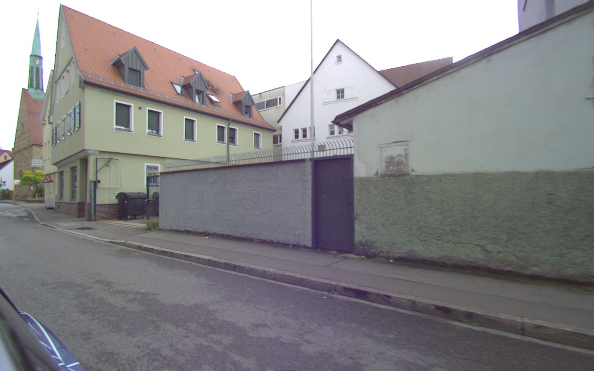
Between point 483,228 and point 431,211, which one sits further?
point 431,211

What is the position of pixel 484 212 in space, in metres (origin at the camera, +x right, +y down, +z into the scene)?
(3.16, 0.44, 5.07)

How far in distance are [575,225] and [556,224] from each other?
0.21 metres

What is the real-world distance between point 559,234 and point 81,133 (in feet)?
64.0

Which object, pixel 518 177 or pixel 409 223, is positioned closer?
pixel 518 177

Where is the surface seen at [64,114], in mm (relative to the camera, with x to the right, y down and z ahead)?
(-14627, -4354, 19846)

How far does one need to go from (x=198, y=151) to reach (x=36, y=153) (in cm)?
4522

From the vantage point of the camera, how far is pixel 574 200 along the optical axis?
441cm

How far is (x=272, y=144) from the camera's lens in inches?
1084

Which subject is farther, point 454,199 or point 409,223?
point 409,223

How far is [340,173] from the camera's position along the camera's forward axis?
6.99 m

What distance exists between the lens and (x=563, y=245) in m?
4.47

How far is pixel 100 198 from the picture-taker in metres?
16.3

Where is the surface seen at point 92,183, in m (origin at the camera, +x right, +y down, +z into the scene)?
(-10.28, -0.04, 15.88)

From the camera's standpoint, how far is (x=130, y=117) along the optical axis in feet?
58.0

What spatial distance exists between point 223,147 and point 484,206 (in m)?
19.9

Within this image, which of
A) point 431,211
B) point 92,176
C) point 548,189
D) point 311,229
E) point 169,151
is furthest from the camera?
point 169,151

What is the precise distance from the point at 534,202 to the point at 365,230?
2828mm

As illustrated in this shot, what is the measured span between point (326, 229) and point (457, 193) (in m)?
2.86

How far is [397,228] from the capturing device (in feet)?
19.7

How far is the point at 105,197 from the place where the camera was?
1647 centimetres

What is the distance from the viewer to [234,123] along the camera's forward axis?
2379cm

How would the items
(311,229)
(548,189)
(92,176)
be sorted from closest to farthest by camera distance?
(548,189), (311,229), (92,176)
